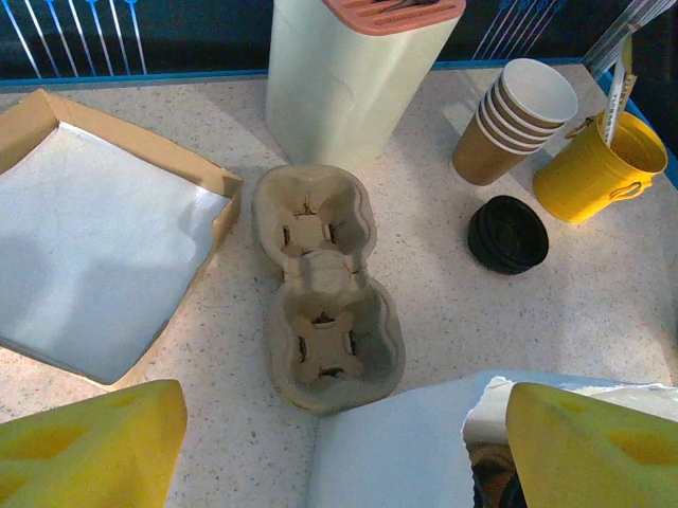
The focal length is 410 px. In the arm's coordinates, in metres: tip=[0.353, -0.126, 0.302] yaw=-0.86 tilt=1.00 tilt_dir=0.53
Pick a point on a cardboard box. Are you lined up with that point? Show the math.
Cardboard box: pixel (27, 122)
Where the gripper would land if lowered vertically: (251, 458)
Offset right in the picture ≈ -0.241 m
Offset up in the picture ≈ 0.275 m
Picture right, in the arm's axes = (cos(yaw), sin(yaw)) = (cos(-0.86), sin(-0.86)) = (0.652, -0.758)
Picture up, in the arm's axes = (-sin(yaw), cos(yaw)) = (0.758, 0.652)
Move = offset right * picture right + offset up * picture up = -0.241 * (0.652, -0.758) + 0.275 * (0.758, 0.652) = (0.051, 0.362) m
Goal = tip + move = (0.353, -0.126) + (0.051, 0.362) = (0.404, 0.236) m
Length of the move = sqrt(0.051^2 + 0.362^2) = 0.366 m
Lined up (within 0.02 m)? 0.366 >= 0.02, so no
